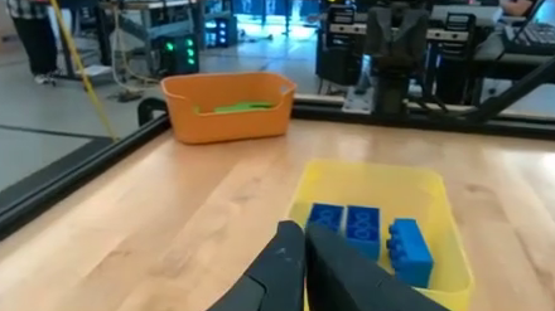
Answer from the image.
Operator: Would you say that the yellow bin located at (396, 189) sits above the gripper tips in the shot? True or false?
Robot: True.
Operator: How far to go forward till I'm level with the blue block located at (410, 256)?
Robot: In the gripper's forward direction, the gap from the tips to the blue block located at (410, 256) measures 18.3 centimeters.
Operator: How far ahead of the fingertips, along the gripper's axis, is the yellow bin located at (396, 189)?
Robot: In the gripper's forward direction, the gap from the tips to the yellow bin located at (396, 189) measures 27.9 centimeters.
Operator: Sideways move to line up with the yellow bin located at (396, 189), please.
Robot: Lining my fingers up with the yellow bin located at (396, 189) takes a sideways move of 11.7 centimeters to the right.
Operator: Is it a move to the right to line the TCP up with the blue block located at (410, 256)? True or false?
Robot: True.
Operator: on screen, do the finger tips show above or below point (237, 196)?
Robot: In the picture, the finger tips are below point (237, 196).
